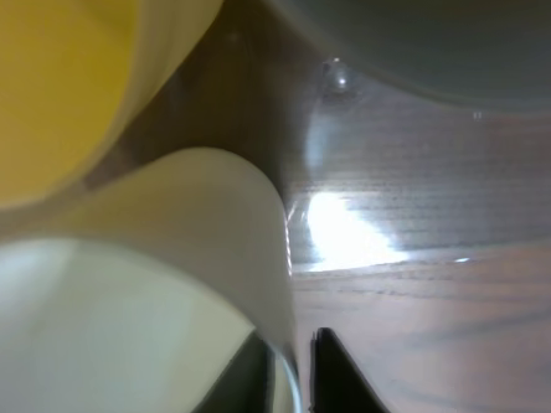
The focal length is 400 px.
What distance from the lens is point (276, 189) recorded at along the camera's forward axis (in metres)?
0.154

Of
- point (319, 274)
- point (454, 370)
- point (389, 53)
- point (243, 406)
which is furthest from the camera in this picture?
point (454, 370)

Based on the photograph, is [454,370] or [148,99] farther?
[454,370]

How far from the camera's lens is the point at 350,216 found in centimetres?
15.5

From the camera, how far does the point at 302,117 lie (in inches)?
5.45

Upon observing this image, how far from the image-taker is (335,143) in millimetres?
142

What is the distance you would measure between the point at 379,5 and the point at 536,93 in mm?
59

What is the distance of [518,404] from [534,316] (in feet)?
0.203

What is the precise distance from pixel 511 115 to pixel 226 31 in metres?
0.097

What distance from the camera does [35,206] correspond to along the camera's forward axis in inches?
6.66

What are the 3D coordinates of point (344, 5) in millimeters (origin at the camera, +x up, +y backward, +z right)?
(60, -119, 21)

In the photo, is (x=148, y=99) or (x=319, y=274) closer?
(x=148, y=99)

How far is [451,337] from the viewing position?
182 mm

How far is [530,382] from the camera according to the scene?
0.191 meters

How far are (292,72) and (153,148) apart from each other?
58 millimetres

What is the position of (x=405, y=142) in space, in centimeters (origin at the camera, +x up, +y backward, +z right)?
(2.2, -13.9, 4.5)

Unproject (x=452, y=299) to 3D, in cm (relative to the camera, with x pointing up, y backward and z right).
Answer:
(-4.0, -17.1, 7.6)

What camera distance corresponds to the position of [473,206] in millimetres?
148

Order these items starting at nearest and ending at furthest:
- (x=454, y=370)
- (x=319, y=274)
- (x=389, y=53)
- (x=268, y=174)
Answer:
(x=389, y=53), (x=268, y=174), (x=319, y=274), (x=454, y=370)

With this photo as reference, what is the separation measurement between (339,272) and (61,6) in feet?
0.448

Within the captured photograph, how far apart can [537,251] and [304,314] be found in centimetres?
9.9

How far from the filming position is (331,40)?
0.411ft
